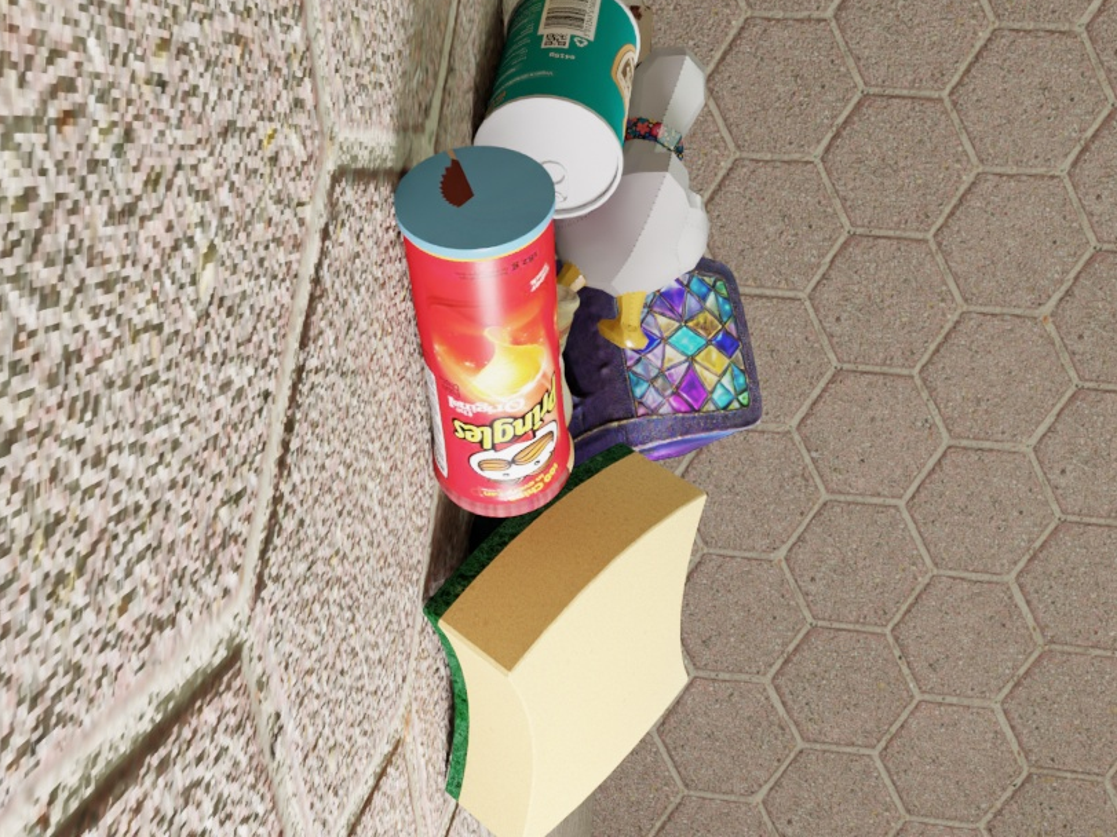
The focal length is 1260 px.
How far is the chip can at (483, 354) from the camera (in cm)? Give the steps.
Edge pixels: (469, 146), (497, 518)
True size across the line of sight ≈ 20.7 cm
Size in pixels = sqrt((497 - 469)^2 + (518 - 146)^2) = 373 px
Distance from the camera = focal length * true size / size in pixels = 1260 * 20.7 / 373 = 69.9 cm
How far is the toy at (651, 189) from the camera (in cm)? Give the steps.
Edge pixels: (681, 49), (622, 346)
True size across the line of sight ≈ 26.0 cm
Size in pixels = sqrt((681 - 622)^2 + (346 - 49)^2) = 303 px
Distance from the camera = focal length * true size / size in pixels = 1260 * 26.0 / 303 = 108.1 cm
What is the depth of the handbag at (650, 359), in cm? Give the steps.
Edge pixels: (701, 258), (701, 447)
True size across the line of sight ≈ 18.6 cm
Size in pixels = 447 - 258 = 189 px
Distance from the camera = focal length * true size / size in pixels = 1260 * 18.6 / 189 = 124.0 cm
